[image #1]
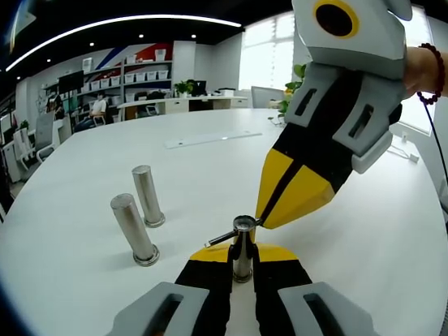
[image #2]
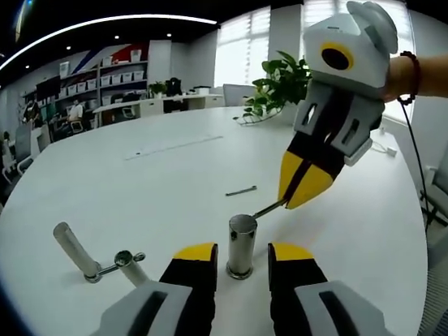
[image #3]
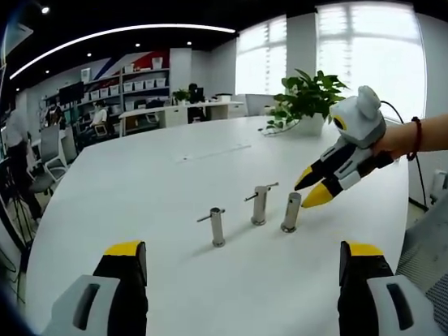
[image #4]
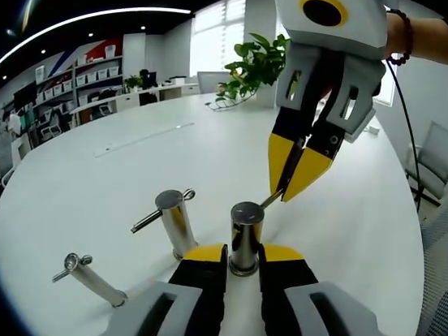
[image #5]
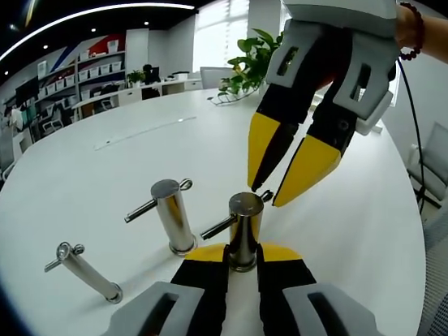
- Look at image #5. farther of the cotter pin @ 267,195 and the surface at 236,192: the surface at 236,192
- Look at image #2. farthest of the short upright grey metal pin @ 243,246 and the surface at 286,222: the surface at 286,222
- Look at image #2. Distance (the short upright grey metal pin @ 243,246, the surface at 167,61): 6.03m
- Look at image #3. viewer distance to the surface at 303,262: 0.19m
